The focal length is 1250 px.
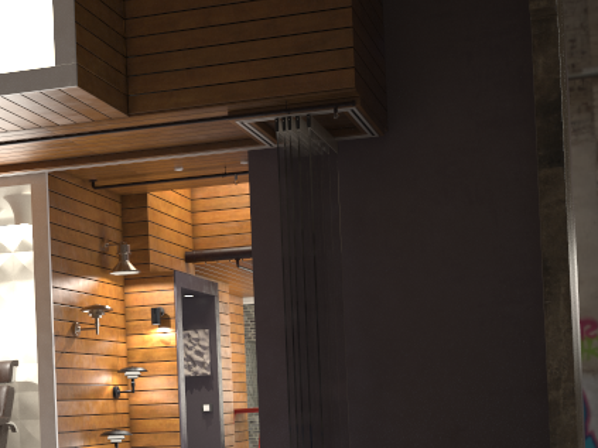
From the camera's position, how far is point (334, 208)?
371 inches

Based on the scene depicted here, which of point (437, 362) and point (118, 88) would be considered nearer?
point (118, 88)

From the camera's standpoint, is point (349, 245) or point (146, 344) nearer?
point (349, 245)

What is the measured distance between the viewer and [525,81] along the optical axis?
9672mm

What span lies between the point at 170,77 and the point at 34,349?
417 cm

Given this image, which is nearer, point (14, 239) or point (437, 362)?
point (437, 362)

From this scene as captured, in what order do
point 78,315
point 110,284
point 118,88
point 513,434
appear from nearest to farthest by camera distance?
point 118,88
point 513,434
point 78,315
point 110,284

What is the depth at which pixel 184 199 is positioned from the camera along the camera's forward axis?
514 inches

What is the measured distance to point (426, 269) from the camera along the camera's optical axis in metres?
9.65

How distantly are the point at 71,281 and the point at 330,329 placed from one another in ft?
8.97

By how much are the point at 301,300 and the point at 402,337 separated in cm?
121

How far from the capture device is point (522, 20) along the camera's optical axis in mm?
9738

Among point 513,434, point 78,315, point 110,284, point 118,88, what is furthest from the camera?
point 110,284

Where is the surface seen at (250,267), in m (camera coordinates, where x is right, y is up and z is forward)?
(-0.52, -0.48, 13.76)

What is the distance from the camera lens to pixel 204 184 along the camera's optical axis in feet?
38.1

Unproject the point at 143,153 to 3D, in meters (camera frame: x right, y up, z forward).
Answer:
(-1.23, 0.56, 9.96)

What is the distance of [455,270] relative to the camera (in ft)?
31.5

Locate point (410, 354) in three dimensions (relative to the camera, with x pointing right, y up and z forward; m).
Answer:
(0.85, -0.99, 9.59)

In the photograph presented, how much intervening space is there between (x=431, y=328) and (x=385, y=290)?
46cm

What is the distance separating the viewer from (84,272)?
430 inches

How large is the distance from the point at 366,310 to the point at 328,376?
3.45 feet

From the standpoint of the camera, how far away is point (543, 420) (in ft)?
30.6

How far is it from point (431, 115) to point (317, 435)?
106 inches
